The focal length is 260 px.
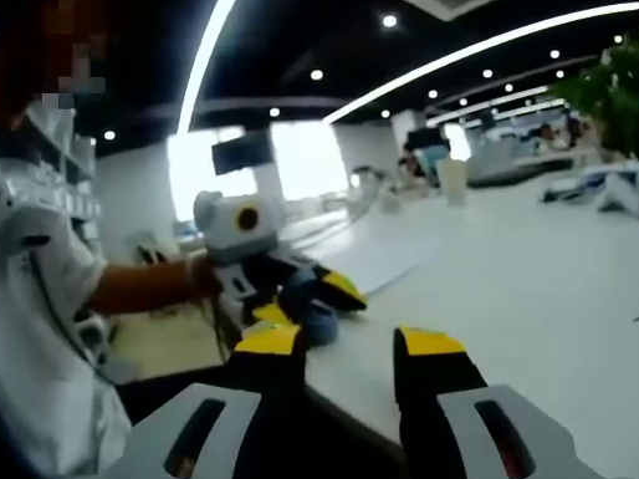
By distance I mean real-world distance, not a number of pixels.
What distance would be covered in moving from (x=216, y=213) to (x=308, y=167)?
5.299 meters

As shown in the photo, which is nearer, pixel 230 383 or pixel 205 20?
pixel 230 383

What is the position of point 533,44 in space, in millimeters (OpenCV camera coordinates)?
(3868, -3471, 2577)

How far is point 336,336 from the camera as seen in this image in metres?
0.202

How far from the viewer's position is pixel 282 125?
5.076m

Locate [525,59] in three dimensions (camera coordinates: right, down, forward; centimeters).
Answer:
(411.6, -355.2, 315.9)

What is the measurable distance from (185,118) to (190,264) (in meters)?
4.400

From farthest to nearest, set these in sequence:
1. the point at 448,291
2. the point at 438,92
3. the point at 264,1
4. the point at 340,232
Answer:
the point at 438,92, the point at 264,1, the point at 340,232, the point at 448,291

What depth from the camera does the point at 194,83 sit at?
271.6cm

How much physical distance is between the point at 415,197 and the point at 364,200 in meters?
0.267

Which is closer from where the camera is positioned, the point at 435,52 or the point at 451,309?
the point at 451,309

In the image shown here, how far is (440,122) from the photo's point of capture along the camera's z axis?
191.61 inches

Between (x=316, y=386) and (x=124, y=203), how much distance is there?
4.790 m

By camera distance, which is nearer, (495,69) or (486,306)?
(486,306)

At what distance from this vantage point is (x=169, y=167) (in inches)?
159.08

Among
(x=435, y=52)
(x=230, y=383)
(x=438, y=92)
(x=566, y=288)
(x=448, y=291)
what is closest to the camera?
(x=230, y=383)

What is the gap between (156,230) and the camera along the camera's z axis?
3878mm

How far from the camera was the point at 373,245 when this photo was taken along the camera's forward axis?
0.476 meters

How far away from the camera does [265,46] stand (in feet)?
8.863

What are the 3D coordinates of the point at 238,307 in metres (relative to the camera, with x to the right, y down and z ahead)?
(-0.071, 0.060, 0.217)

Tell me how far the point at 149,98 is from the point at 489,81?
639.8cm

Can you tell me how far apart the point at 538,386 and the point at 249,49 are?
146.70 inches

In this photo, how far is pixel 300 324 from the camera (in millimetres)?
199
